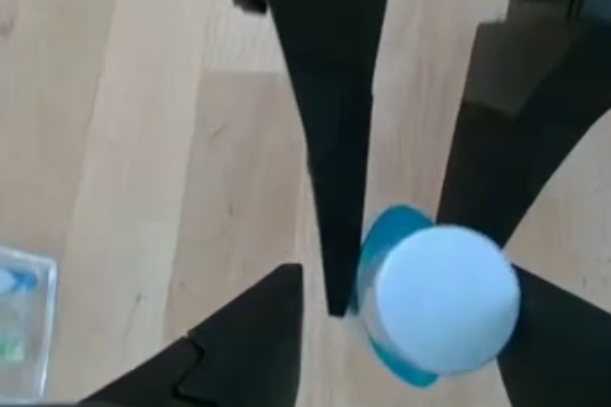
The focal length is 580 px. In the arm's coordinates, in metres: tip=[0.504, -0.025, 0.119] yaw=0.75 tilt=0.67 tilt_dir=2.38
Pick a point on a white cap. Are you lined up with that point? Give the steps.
White cap: pixel (445, 293)
Spot straight below the gripper: (393, 282)
Error right in the picture ≈ 0.007 m
Error up in the picture ≈ -0.005 m
Picture right, in the arm's axes = (cos(yaw), sin(yaw)) = (cos(0.75), sin(0.75)) = (0.732, 0.682)
Picture up, in the arm's axes = (-sin(yaw), cos(yaw)) = (-0.682, 0.732)
Move = error right × picture right + error up × picture up = 0.007 × (0.732, 0.682) + (-0.005) × (-0.682, 0.732) = (0.009, 0.001) m
Target = tip + move = (0.504, -0.025) + (0.009, 0.001) = (0.513, -0.024) m
Length of the move = √(0.009² + 0.001²) = 0.009 m
Lined up (within 0.02 m)? 0.009 < 0.02, so yes
